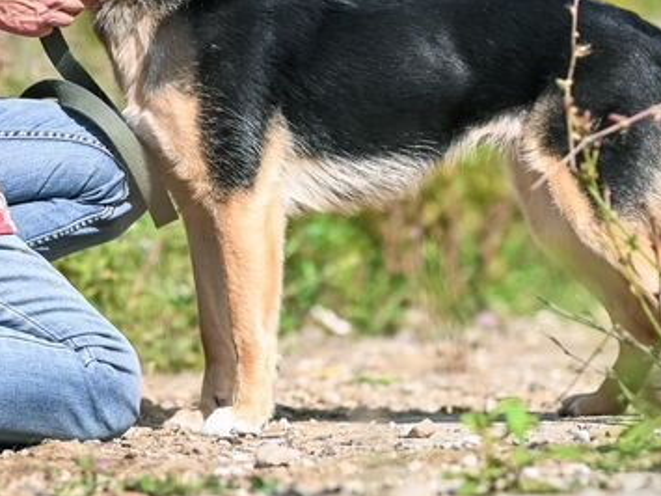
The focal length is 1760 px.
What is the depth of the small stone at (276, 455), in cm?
398.2
